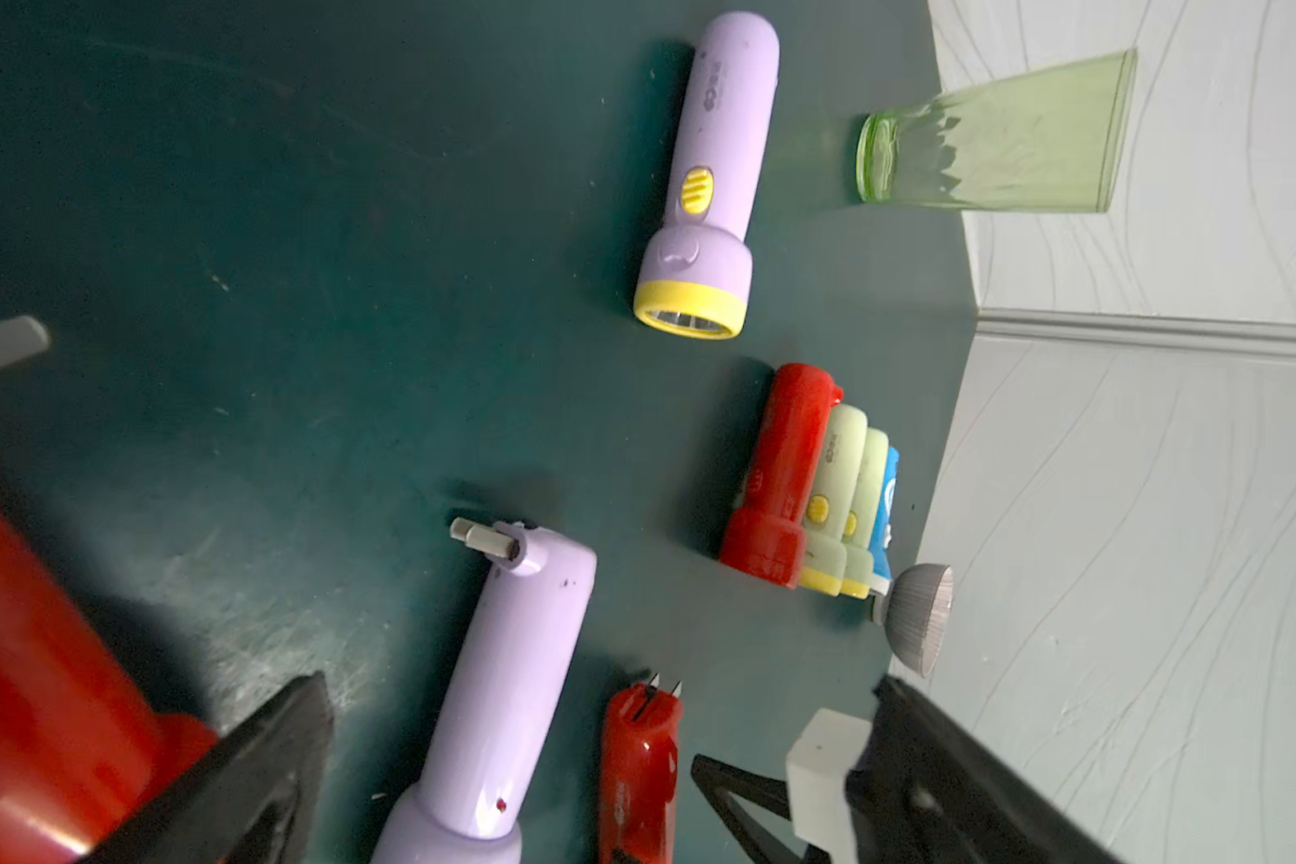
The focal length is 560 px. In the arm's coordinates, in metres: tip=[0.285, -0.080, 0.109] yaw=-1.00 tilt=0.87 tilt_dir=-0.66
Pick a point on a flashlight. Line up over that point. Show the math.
Flashlight: at (691, 296)
Spot straight below the gripper: (347, 532)
Gap right in the picture ≈ 0.119 m
Gap up in the picture ≈ 0.061 m
Picture right, in the arm's axes = (cos(yaw), sin(yaw)) = (cos(-1.00), sin(-1.00)) = (0.540, -0.841)
Picture up, in the arm's axes = (-sin(yaw), cos(yaw)) = (0.841, 0.540)
Move = gap right · picture right + gap up · picture up = 0.119 · (0.540, -0.841) + 0.061 · (0.841, 0.540) = (0.116, -0.067) m
Goal = tip + move = (0.285, -0.080) + (0.116, -0.067) = (0.401, -0.147) m
Length of the move = √(0.116² + (-0.067)²) = 0.134 m
Lined up to begin with (within 0.02 m)? 0.134 ≥ 0.02, so no
